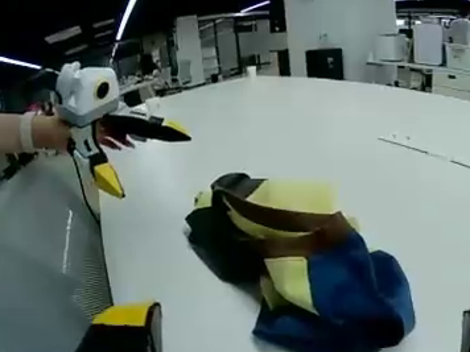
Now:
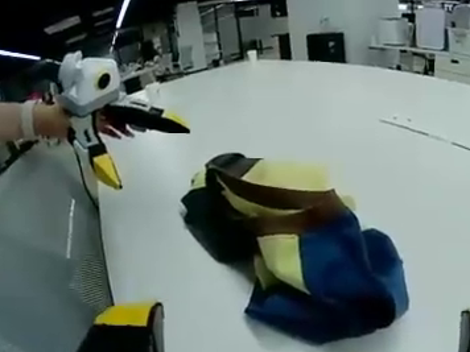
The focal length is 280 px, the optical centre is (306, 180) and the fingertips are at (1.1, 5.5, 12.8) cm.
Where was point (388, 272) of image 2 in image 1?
[395, 292]
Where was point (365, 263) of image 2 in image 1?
[372, 283]
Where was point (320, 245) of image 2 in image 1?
[327, 268]
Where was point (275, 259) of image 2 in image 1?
[283, 280]
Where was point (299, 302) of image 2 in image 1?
[307, 323]
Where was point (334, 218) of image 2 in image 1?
[341, 240]
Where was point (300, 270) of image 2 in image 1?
[309, 292]
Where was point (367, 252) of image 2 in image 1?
[375, 273]
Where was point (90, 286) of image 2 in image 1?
[92, 298]
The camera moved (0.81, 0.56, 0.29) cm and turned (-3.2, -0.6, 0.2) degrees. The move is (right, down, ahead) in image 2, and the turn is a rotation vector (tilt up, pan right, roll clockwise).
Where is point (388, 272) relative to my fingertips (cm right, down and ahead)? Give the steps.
Same point in image 1: (395, 292)
Lens distortion: too large to triangulate
Estimated depth ≈ 17.3 cm
Right of the camera ≈ 5.5 cm
Down from the camera ≈ 6.1 cm
Offset = (right, down, depth) - fingertips = (5.5, 6.1, 17.3) - (1.1, 5.5, 12.8) = (4.4, 0.6, 4.5) cm
If I closed now, would that point be between the fingertips? no
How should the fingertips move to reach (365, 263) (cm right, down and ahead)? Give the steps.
Same point in image 1: (372, 283)
Lens distortion: small
Corrected for the turn = (372, 283) rotated by (3.2, 0.6, -0.2) degrees = (374, 266)
Shift in x = 374 - 365 = 9 px, too small to triangulate
Estimated depth ≈ 17.7 cm
Right of the camera ≈ 3.9 cm
Down from the camera ≈ 5.5 cm
Offset = (right, down, depth) - fingertips = (3.9, 5.5, 17.7) - (1.1, 5.5, 12.8) = (2.8, 0.0, 4.9) cm
If I closed now, would that point be between the fingertips? no
